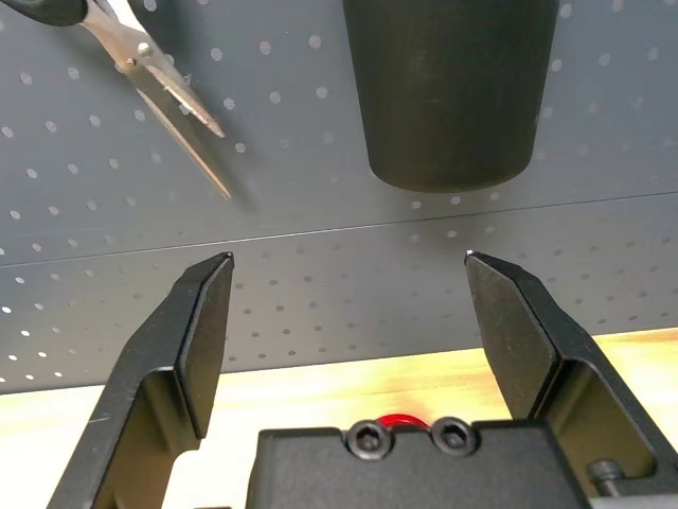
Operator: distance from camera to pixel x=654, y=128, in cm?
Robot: 21.5 cm.
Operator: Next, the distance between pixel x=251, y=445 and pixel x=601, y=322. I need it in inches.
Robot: 10.5 in.
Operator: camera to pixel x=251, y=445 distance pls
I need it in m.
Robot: 0.282 m.
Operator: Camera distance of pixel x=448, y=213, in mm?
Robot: 243 mm.
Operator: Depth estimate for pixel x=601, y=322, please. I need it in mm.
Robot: 304 mm.
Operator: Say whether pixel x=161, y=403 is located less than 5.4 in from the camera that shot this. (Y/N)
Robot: Y.
